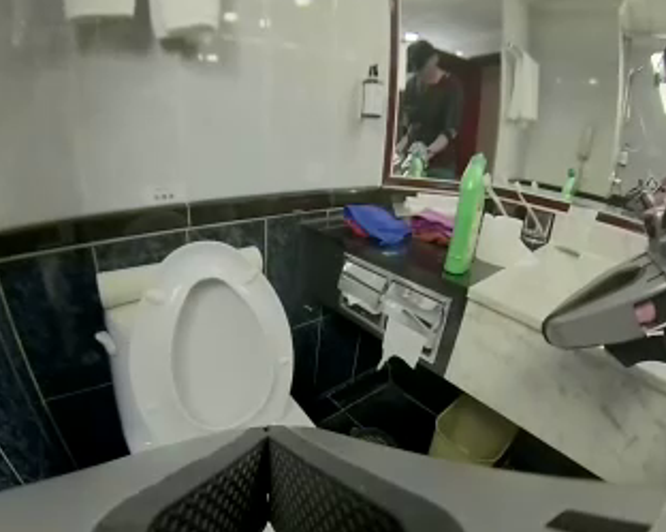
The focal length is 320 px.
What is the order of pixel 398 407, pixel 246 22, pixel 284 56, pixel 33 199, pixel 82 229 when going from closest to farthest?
pixel 33 199
pixel 82 229
pixel 246 22
pixel 284 56
pixel 398 407

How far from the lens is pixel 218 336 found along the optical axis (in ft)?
2.076

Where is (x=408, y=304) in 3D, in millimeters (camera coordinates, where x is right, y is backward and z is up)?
(172, -735, -86)

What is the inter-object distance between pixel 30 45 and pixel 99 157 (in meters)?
0.271

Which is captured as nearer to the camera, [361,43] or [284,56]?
[284,56]

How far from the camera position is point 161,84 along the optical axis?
58.1 cm

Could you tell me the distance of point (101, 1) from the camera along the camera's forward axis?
0.379 meters

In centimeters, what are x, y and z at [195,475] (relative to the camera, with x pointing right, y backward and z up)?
(-3.4, -7.0, -5.6)

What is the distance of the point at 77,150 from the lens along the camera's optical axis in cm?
50.9

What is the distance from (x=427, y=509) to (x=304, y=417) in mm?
801

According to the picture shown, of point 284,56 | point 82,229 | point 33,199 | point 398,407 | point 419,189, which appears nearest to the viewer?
point 33,199

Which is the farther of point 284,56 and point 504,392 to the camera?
point 284,56

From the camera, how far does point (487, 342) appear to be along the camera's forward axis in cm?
61.1

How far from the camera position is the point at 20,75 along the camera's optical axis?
15.05 inches

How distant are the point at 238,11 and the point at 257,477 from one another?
0.889 m

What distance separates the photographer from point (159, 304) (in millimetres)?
517

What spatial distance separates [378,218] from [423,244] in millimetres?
134

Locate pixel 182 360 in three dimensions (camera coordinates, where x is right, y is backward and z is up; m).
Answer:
(-0.295, -0.580, -0.190)

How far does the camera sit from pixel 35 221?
0.487 meters

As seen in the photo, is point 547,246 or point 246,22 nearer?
point 246,22

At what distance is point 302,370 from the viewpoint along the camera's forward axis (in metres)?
1.213

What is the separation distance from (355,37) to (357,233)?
61.0 cm

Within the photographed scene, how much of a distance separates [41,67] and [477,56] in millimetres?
1289
